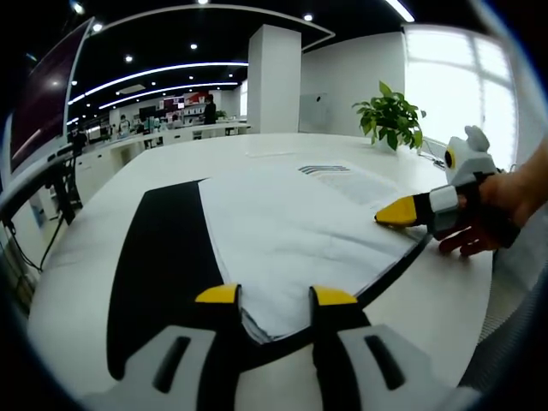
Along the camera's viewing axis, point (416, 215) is 0.145 m out.
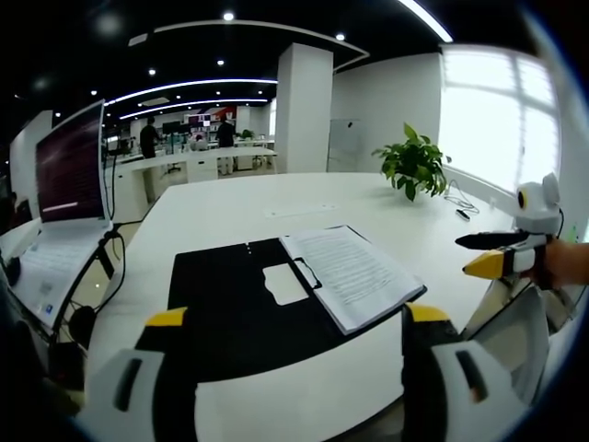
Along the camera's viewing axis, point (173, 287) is 0.310 m out.
